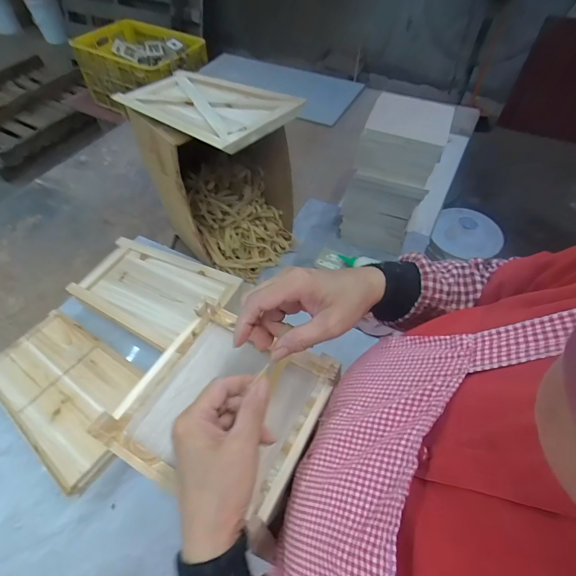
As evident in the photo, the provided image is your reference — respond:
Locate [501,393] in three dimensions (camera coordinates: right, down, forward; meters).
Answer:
(0.126, 0.062, 0.204)

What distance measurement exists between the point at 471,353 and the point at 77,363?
0.79 m

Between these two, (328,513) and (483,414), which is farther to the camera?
(328,513)

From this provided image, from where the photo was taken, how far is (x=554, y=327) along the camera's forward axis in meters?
0.21

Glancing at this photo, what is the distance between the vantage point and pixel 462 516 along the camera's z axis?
171 mm

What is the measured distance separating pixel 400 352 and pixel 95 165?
1469mm

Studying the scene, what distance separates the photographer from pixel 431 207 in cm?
154.4

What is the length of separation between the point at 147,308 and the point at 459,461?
76.9 centimetres

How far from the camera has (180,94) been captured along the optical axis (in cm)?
76.0

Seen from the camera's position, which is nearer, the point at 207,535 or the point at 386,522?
the point at 386,522

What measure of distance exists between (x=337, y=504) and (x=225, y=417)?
12.9cm

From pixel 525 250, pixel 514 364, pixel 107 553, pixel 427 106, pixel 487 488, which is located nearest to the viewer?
pixel 487 488

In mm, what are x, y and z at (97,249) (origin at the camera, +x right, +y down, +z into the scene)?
(-610, -124, 1107)

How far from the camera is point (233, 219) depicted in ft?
2.96

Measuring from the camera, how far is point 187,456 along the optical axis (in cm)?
25.4

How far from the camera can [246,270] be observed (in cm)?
94.6

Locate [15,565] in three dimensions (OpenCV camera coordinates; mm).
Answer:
(-467, 475, 592)

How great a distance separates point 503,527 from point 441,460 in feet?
0.15

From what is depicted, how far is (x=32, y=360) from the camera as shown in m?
0.76

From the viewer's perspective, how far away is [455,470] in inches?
7.40

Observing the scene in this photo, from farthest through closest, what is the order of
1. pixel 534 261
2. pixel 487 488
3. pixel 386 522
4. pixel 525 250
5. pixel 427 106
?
pixel 525 250, pixel 427 106, pixel 534 261, pixel 386 522, pixel 487 488

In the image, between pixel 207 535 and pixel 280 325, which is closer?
pixel 207 535

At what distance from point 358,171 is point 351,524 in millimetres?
756
